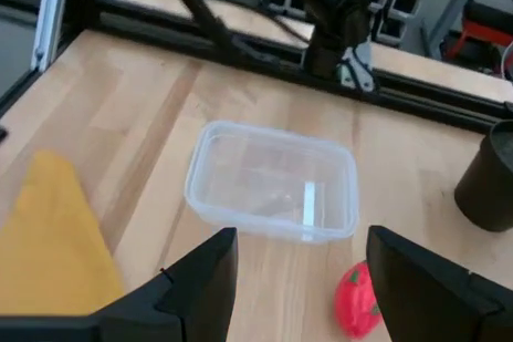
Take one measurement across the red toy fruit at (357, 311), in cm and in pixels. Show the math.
Physical size: about 5.5 cm
Opposite edges: (346, 273), (364, 335)
Apparent size = sqrt((364 - 346)^2 + (335 - 273)^2) = 65 px
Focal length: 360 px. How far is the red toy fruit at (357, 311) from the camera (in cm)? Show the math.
Distance from the camera = focal length * physical size / apparent size = 360 * 5.5 / 65 = 30.5 cm
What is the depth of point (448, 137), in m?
0.54
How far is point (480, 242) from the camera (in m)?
0.43
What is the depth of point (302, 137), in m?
0.40
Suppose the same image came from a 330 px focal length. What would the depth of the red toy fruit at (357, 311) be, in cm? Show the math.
Distance from the camera = focal length * physical size / apparent size = 330 * 5.5 / 65 = 27.9 cm
